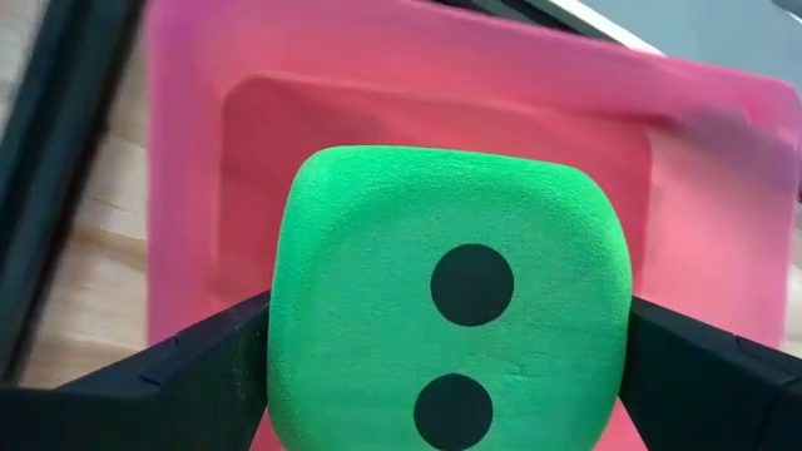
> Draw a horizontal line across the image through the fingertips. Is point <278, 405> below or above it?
below
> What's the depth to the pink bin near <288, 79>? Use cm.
17.3
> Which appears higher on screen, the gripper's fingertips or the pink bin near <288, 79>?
the pink bin near <288, 79>
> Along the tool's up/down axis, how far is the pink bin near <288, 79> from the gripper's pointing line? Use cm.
5.7 up
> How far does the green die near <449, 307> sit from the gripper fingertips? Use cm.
2.7
